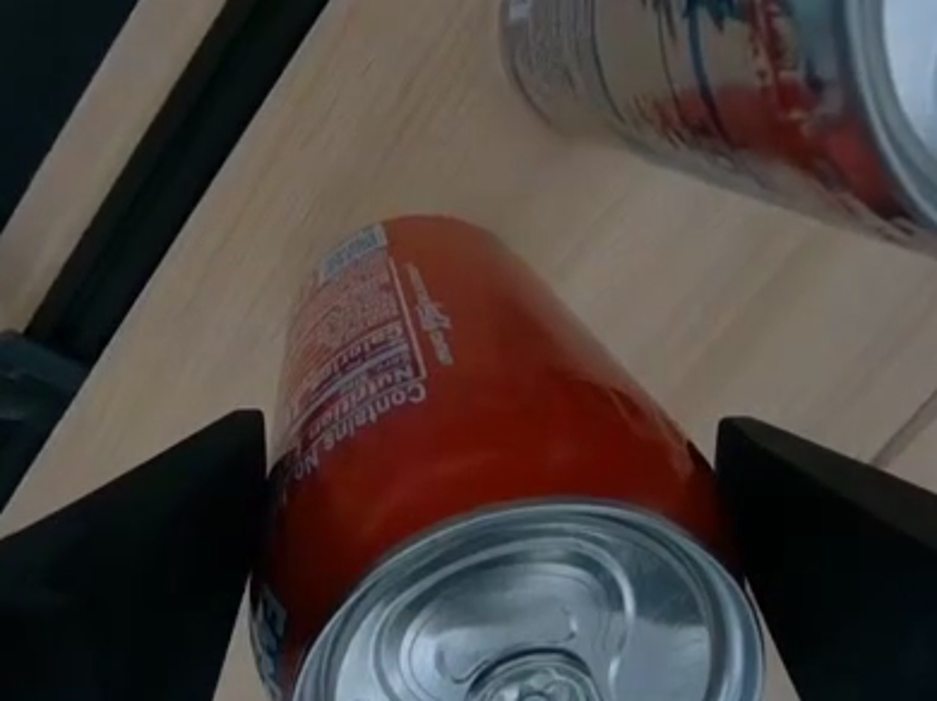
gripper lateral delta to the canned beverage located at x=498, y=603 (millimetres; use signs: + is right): -4
